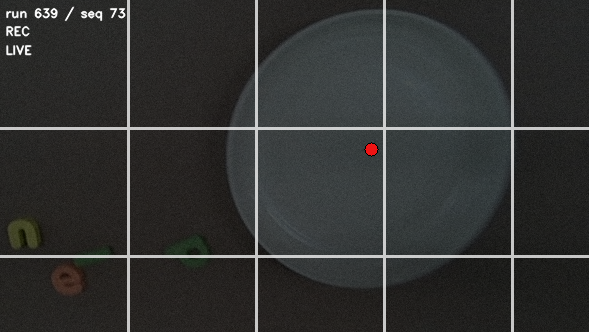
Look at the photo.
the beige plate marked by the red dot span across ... 20 cm
